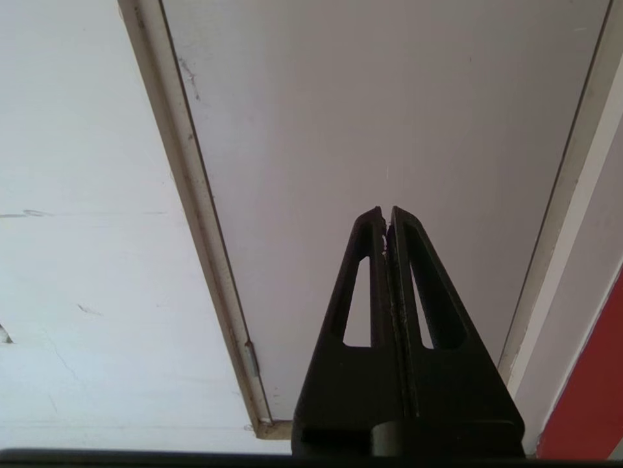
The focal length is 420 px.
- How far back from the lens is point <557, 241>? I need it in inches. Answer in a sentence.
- I'd say 24.8 inches.
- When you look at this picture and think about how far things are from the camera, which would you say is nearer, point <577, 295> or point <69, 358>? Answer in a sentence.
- That would be point <577, 295>.
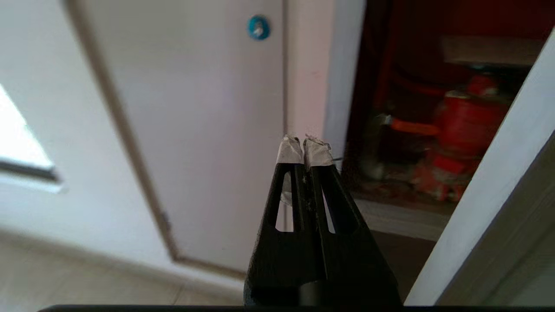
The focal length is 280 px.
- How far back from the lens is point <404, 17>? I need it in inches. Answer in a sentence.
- I'd say 18.3 inches.
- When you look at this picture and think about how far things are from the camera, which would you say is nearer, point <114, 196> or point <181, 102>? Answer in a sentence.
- That would be point <181, 102>.
